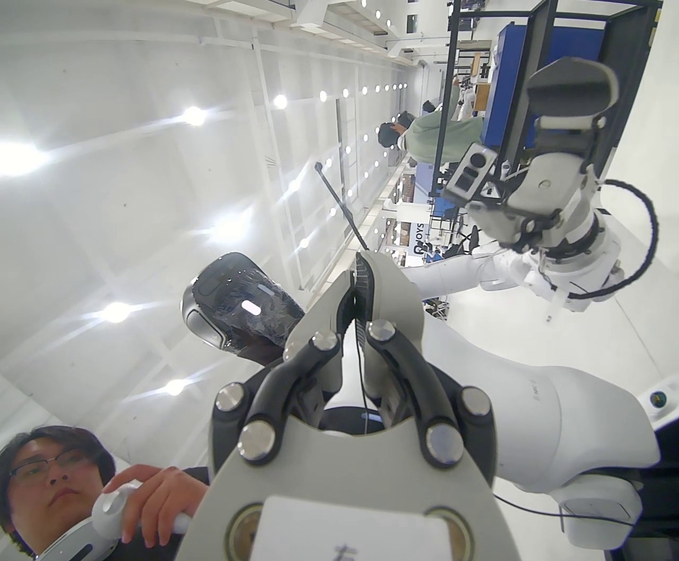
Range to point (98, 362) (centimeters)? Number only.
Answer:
299.3
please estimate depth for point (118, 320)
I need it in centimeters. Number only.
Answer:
309.2
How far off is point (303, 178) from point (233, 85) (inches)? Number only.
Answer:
79.1
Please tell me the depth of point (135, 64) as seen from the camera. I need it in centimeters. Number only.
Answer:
264.7
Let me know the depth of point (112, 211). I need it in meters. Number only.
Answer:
2.804
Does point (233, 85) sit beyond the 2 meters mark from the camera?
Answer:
yep
